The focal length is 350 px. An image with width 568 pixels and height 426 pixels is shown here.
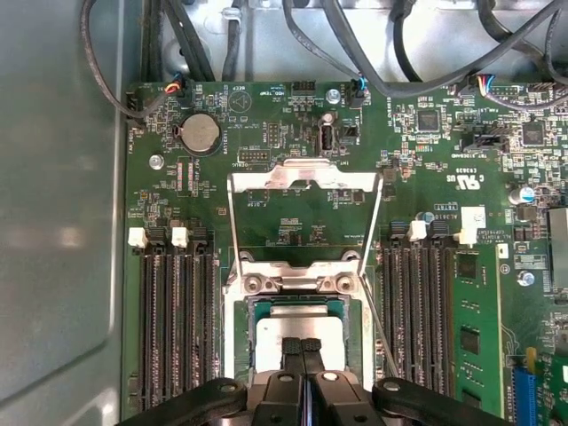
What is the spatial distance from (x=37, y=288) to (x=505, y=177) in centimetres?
22.1

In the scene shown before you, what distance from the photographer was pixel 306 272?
175mm

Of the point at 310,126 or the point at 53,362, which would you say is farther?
the point at 310,126

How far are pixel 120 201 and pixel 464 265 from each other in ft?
0.572

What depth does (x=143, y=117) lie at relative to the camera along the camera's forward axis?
0.176 meters

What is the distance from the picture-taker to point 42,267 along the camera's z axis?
0.123m

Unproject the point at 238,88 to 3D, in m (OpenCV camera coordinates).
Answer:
(-0.024, -0.070, 0.190)

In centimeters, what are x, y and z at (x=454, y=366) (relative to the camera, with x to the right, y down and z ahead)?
(8.6, 7.4, 17.4)

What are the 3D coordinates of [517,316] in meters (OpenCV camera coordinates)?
(0.124, 0.052, 0.183)

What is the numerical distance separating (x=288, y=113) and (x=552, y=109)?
5.75 inches

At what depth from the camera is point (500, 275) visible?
0.185 meters

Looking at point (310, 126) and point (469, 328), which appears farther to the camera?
point (310, 126)

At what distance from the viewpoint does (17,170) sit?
11.2 centimetres

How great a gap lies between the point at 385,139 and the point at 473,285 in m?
0.085

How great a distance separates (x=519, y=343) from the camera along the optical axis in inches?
7.18

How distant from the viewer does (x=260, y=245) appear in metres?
0.184

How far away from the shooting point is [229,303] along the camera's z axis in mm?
179

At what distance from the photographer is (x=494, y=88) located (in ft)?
0.633

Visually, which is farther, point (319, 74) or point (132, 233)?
point (319, 74)

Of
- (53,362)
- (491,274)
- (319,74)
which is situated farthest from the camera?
(319,74)

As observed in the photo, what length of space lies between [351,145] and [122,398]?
0.176 meters

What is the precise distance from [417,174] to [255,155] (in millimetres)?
87

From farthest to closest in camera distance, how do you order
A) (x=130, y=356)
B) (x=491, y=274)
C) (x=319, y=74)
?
(x=319, y=74)
(x=130, y=356)
(x=491, y=274)
